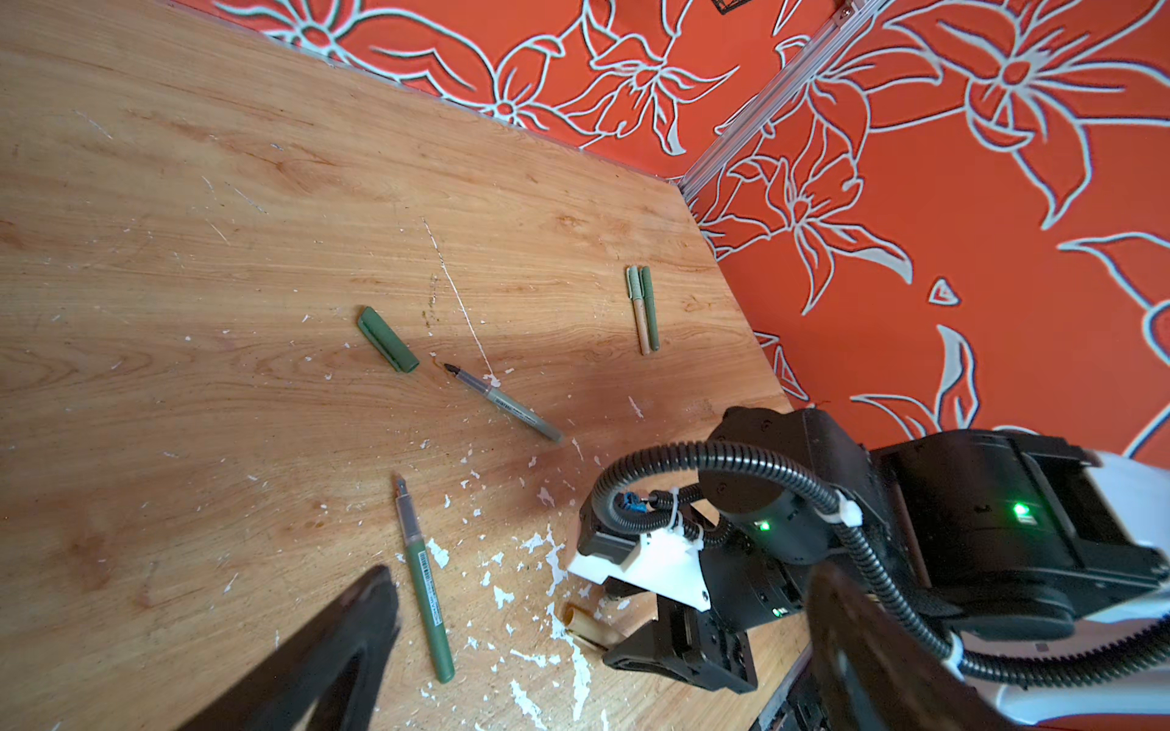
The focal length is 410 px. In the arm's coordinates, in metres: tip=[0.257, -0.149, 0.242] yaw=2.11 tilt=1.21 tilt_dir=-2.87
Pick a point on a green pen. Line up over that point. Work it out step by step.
Green pen: at (412, 534)
Spot straight below the gripper: (370, 649)
Offset right in the picture ~ 0.006 m
Offset up in the picture ~ 0.058 m
Picture right, in the arm's axes = (cos(yaw), sin(yaw)) = (cos(2.11), sin(2.11)) = (-0.513, 0.858)
Picture up, in the arm's axes = (-sin(yaw), cos(yaw)) = (-0.858, -0.513)
Move = offset right * picture right + offset up * picture up = 0.006 * (-0.513, 0.858) + 0.058 * (-0.858, -0.513) = (-0.053, -0.025) m
Target = tip + move = (0.257, -0.149) + (-0.053, -0.025) = (0.204, -0.174) m
Distance to move = sqrt((-0.053)**2 + (-0.025)**2) = 0.059 m
Lined up already (within 0.02 m)? 0.059 >= 0.02, so no
